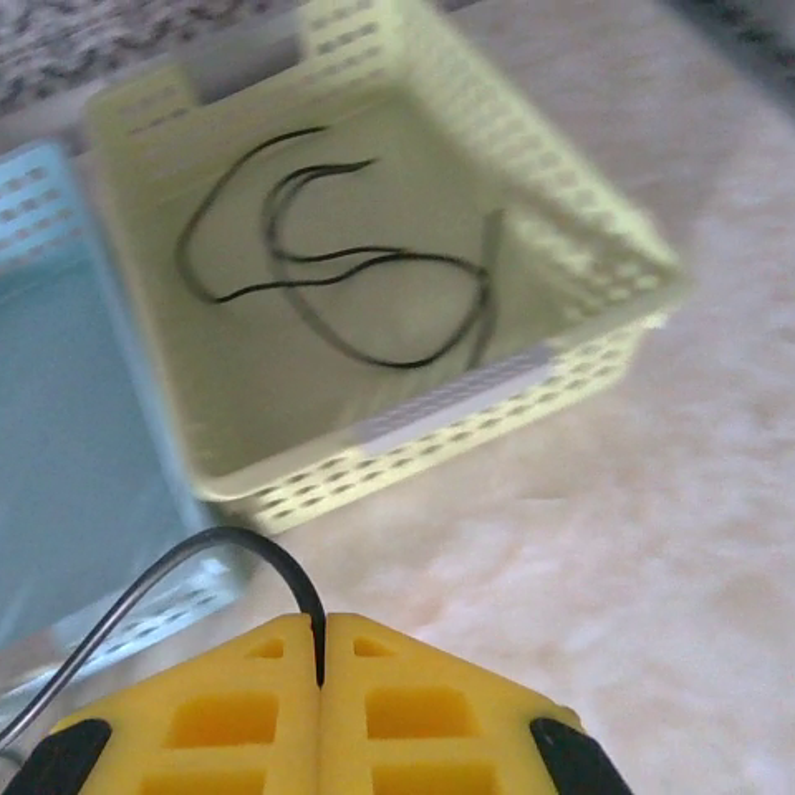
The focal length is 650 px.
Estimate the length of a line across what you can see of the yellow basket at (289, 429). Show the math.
True span ≈ 20.7 cm
Edges: (144, 330), (565, 143)
Span in pixels = √((565 - 144)² + (330 - 143)²) = 461 px
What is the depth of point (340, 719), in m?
0.064
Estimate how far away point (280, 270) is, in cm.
39.7
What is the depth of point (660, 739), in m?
0.242
